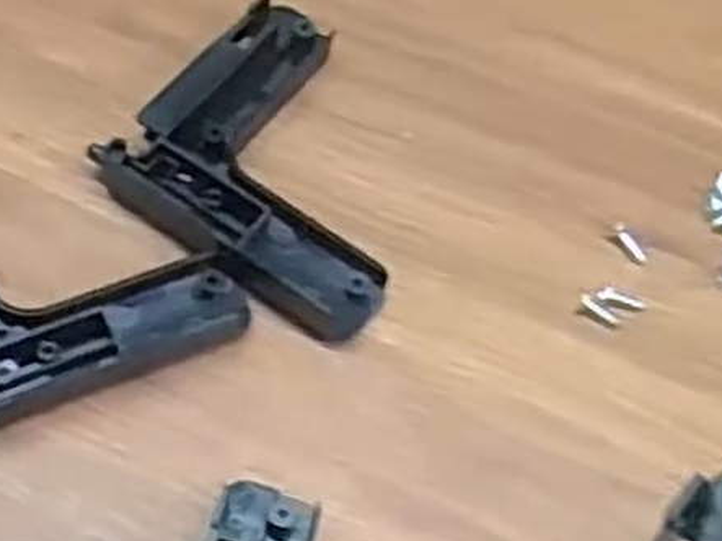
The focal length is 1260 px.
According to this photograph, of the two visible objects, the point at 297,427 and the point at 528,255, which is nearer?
the point at 297,427

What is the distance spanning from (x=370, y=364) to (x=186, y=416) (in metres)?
0.045

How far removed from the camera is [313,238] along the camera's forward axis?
30.1cm

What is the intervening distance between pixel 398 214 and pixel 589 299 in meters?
0.051

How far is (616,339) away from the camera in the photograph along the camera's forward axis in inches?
12.09

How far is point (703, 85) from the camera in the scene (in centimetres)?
35.2

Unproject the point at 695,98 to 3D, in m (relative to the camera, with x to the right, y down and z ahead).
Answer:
(0.089, -0.046, 0.349)

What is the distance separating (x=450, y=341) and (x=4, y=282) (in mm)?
106

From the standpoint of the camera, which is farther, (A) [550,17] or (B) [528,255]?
(A) [550,17]

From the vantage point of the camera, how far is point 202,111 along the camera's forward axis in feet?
1.032

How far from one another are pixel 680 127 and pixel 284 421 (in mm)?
137

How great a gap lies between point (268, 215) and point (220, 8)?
0.073 m

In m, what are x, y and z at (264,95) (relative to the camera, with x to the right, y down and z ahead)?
(-0.025, -0.045, 0.325)

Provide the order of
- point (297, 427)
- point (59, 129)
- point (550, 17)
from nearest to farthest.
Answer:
point (297, 427), point (59, 129), point (550, 17)

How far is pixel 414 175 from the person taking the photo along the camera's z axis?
0.326 metres

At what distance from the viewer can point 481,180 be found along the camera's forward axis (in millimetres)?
328

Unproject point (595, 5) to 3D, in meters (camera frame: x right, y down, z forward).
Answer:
(0.065, -0.075, 0.362)

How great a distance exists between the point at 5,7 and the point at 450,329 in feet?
0.494

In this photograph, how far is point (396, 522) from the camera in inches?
10.89

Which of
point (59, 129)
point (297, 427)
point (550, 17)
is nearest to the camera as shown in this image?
point (297, 427)

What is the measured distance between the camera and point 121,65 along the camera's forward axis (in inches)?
12.94

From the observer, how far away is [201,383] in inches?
11.31

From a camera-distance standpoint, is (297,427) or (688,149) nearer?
(297,427)
